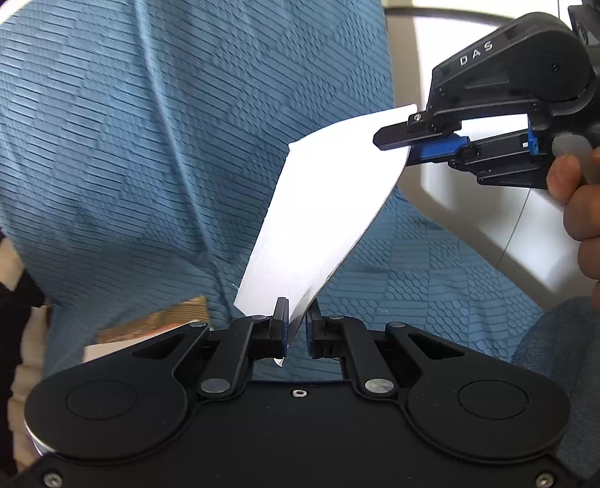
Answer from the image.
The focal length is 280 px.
**Between the point at x=393, y=331 and the blue textured cover near x=150, y=150, which is nearer the lens?**
the point at x=393, y=331

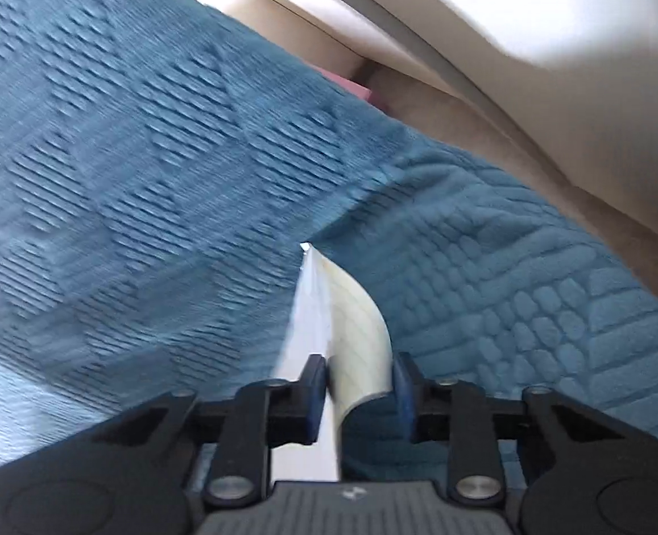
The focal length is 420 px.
**Between the point at x=21, y=128 and the point at x=147, y=383, which is nearer the lens?**
the point at x=21, y=128

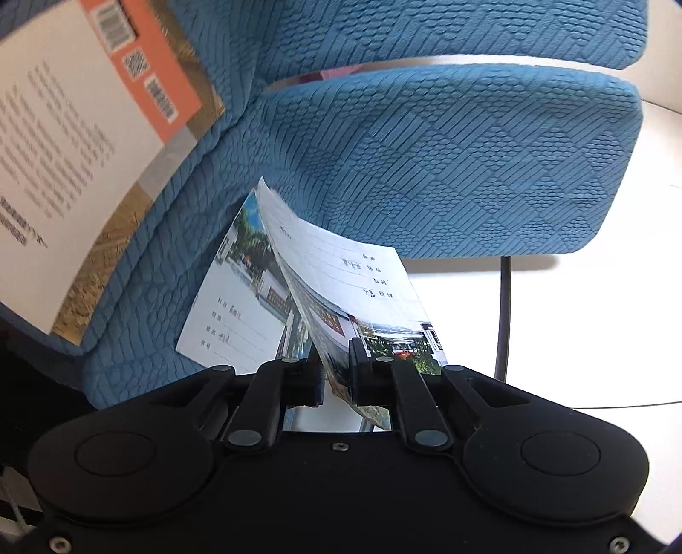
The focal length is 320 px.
**Between the orange barcode panel near x=151, y=79 and the point at x=255, y=422, which is nearer the lens?**
the point at x=255, y=422

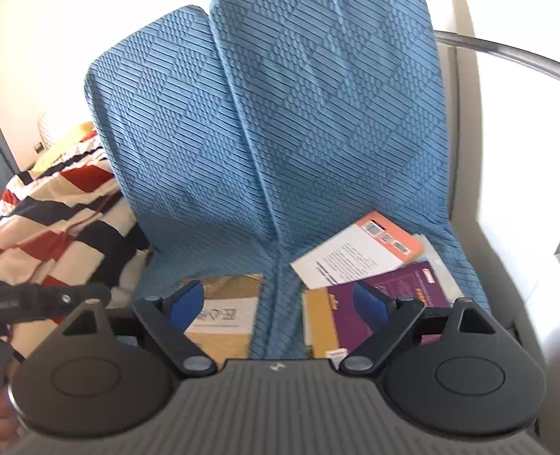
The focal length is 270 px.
**Between the point at x=291, y=66 and the point at x=421, y=184, which is nearer the lens?**
the point at x=291, y=66

